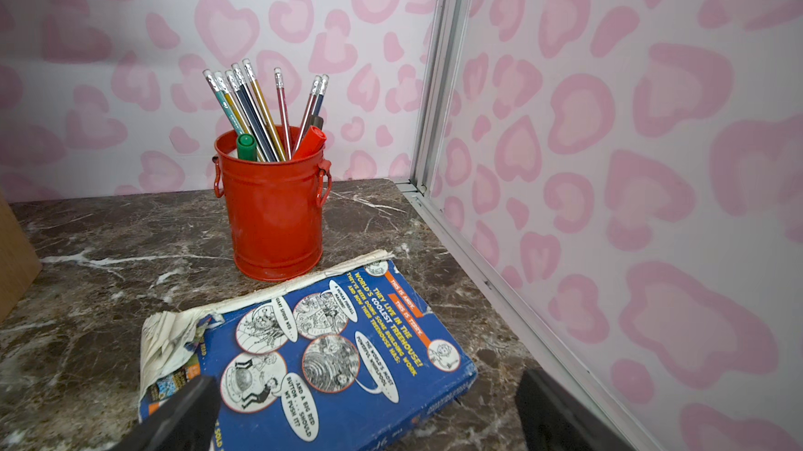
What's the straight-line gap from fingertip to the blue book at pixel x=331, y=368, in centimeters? 11.7
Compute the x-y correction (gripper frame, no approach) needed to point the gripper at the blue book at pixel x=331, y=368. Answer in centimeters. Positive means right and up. (-2.5, -8.5)
